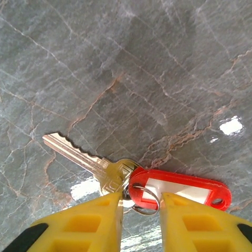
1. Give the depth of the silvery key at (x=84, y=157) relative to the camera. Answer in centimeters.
9.7
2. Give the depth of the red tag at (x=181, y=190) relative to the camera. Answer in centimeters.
9.3
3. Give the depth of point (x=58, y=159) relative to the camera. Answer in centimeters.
9.9
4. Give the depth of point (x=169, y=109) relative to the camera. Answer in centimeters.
8.4
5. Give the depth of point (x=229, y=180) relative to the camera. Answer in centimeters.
9.1
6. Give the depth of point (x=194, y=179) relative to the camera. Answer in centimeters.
9.2
